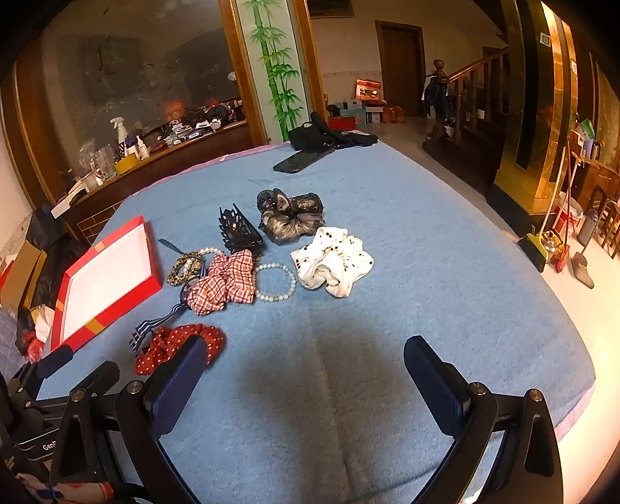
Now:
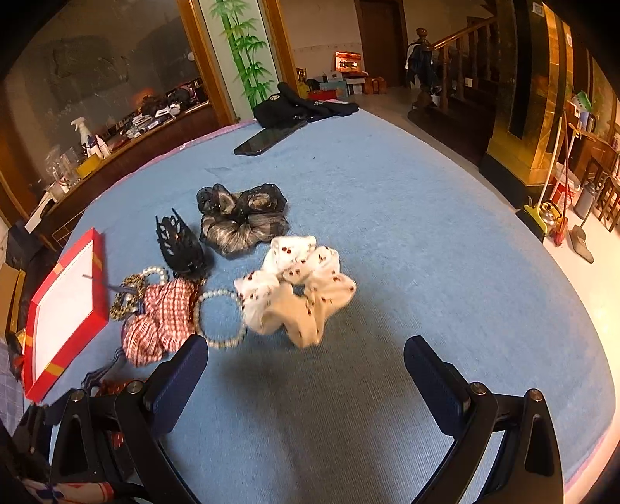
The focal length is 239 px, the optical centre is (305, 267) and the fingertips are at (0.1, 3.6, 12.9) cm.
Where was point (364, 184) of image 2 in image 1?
[381, 201]
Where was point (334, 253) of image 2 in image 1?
[359, 241]
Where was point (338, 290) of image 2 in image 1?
[362, 262]
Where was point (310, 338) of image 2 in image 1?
[344, 289]
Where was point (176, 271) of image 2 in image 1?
[239, 248]
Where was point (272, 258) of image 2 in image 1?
[318, 239]
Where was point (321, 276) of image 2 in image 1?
[351, 252]
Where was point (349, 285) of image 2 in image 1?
[369, 260]
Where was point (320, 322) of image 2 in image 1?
[350, 280]
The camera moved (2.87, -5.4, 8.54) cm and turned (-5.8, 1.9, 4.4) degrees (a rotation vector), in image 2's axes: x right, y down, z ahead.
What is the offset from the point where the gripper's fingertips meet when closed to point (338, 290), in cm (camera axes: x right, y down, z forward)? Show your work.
Same point in image 1: (362, 262)
Lens distortion: small
With the camera's turn undone = (362, 262) rotated by (5.8, -1.9, -4.4) degrees = (353, 234)
Shift in y = 234 - 290 = -56 px
Pixels from centre = 234 - 267 = -33 px
Depth = (focal length · move down - pixels from centre · move ahead) / shift = (239 · (-5.4) - (-33) · 8.54) / (-56) = (-1290.6 - (-281.82)) / (-56) = -1008.78 / (-56) = 18.0 cm
Right of the camera = (x - centre x) · depth / focal length = (338 - 305) · 18.0 / 239 = 2.5 cm
Down from the camera = (y - centre y) · depth / focal length = (290 - 267) · 18.0 / 239 = 1.7 cm
From the fingertips = (right, down, depth) - fingertips = (2.5, 1.7, 18.0) - (0.1, 3.6, 12.9) = (2.4, -1.9, 5.1) cm
Is that point where the fingertips would close? no
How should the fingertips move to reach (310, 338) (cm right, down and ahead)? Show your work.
Same point in image 1: (344, 289)
Lens distortion: small
With the camera's turn undone = (344, 289) rotated by (5.8, -1.9, -4.4) degrees = (336, 262)
Shift in y = 262 - 338 = -76 px
Pixels from centre = 262 - 267 = -5 px
Depth = (focal length · move down - pixels from centre · move ahead) / shift = (239 · (-5.4) - (-5) · 8.54) / (-76) = (-1290.6 - (-42.7)) / (-76) = -1247.9 / (-76) = 16.4 cm
Right of the camera = (x - centre x) · depth / focal length = (310 - 305) · 16.4 / 239 = 0.3 cm
Down from the camera = (y - centre y) · depth / focal length = (338 - 267) · 16.4 / 239 = 4.9 cm
From the fingertips = (right, down, depth) - fingertips = (0.3, 4.9, 16.4) - (0.1, 3.6, 12.9) = (0.2, 1.3, 3.5) cm
Is that point where the fingertips would close? no
